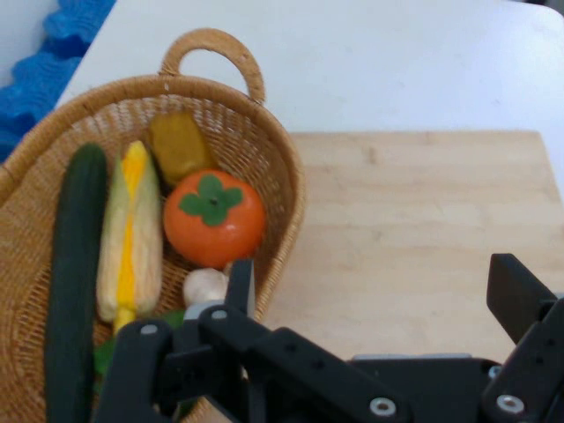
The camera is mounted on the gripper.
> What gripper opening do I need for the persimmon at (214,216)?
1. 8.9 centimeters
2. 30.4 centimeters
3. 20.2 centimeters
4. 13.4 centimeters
1.
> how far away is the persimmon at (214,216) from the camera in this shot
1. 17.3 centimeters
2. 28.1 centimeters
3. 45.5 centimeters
3.
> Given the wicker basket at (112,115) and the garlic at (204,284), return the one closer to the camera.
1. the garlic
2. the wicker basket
1.
